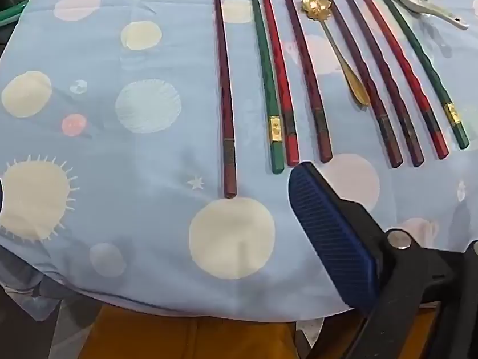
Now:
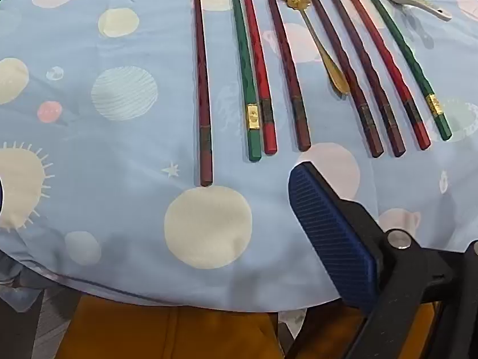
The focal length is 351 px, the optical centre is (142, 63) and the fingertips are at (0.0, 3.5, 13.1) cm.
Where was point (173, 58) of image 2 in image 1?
[195, 71]
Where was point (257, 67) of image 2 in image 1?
[279, 79]
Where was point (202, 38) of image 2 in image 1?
[225, 50]
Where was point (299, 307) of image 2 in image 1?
[316, 317]
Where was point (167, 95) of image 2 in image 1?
[190, 108]
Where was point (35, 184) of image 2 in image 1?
[60, 197]
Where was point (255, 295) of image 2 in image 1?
[275, 306]
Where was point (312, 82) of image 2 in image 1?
[333, 93]
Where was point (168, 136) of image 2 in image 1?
[191, 149]
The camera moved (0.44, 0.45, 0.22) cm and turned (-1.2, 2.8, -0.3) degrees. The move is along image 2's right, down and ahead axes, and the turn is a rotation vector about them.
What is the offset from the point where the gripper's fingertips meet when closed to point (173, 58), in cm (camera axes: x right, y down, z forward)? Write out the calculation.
Match in image 1: (195, 71)
Lens distortion: small
Corrected for the turn = (195, 71) rotated by (1.2, -2.8, 0.3) degrees = (178, 64)
Parallax in y = 64 - 58 = 6 px, too small to triangulate
Depth ≈ 27.0 cm
Right of the camera = (x - centre x) · depth / focal length = (173 - 142) · 27.0 / 351 = 2.4 cm
Down from the camera = (y - centre y) · depth / focal length = (58 - 63) · 27.0 / 351 = -0.4 cm
From the fingertips = (right, down, depth) - fingertips = (2.4, -0.4, 27.0) - (0.0, 3.5, 13.1) = (2.4, -3.9, 13.9) cm
Would the fingertips close on that exact spot? no
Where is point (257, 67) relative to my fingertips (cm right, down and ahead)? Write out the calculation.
Match in image 1: (279, 79)
Lens distortion: small
Corrected for the turn = (279, 79) rotated by (1.2, -2.8, 0.3) degrees = (259, 72)
Parallax in y = 72 - 67 = 5 px, too small to triangulate
Depth ≈ 25.1 cm
Right of the camera ≈ 8.5 cm
Down from the camera ≈ 0.2 cm
From the fingertips = (right, down, depth) - fingertips = (8.5, 0.2, 25.1) - (0.0, 3.5, 13.1) = (8.5, -3.3, 12.0) cm
Would the fingertips close on that exact spot? no
